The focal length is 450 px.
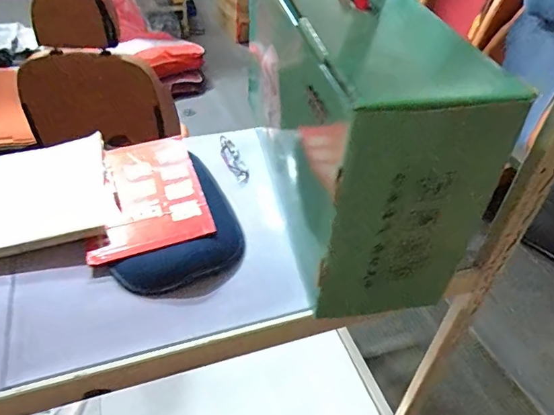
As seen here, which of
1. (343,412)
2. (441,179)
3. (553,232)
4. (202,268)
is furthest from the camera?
(553,232)

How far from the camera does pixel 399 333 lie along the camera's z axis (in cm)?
149.5

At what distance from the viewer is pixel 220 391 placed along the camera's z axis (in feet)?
3.868

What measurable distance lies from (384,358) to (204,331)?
42.17 inches

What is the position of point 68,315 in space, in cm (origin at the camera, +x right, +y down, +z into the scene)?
(-29.4, 15.3, 62.6)

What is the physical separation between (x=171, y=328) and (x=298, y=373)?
0.651 m

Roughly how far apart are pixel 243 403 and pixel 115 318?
658mm

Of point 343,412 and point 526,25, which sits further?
point 526,25

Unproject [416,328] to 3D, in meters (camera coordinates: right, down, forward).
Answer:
(0.452, 0.394, 1.481)

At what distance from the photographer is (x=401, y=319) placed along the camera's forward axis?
4.880 feet

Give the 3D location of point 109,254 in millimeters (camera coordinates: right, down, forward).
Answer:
(-259, 73, 691)

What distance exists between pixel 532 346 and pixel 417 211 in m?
1.341

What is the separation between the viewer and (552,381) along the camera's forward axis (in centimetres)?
148.3

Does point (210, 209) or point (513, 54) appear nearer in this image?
point (210, 209)

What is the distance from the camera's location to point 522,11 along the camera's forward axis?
1.954m

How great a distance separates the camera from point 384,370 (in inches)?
59.55

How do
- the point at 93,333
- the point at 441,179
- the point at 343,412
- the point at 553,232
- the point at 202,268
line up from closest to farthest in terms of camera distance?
the point at 441,179, the point at 93,333, the point at 202,268, the point at 343,412, the point at 553,232

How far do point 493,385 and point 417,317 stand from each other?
29.2 cm

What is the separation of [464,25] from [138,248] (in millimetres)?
2235

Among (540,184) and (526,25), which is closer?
(540,184)

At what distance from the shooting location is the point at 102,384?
575 mm

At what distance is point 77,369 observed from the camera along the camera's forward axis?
1.842 feet

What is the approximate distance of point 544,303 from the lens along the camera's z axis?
1.592m
